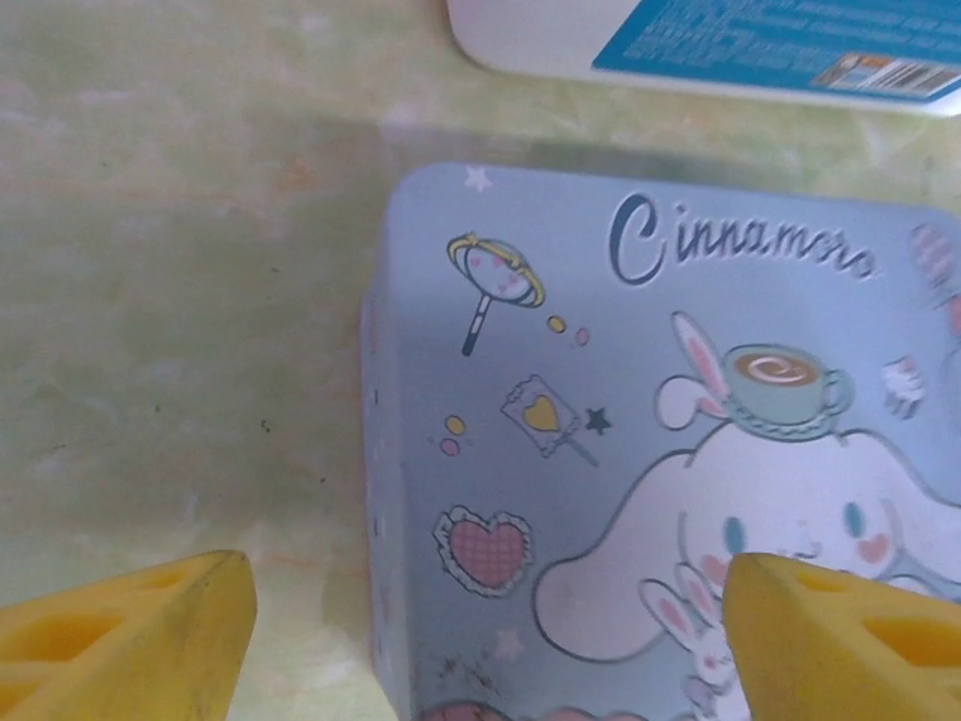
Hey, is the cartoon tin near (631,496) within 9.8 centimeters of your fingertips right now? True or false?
True.

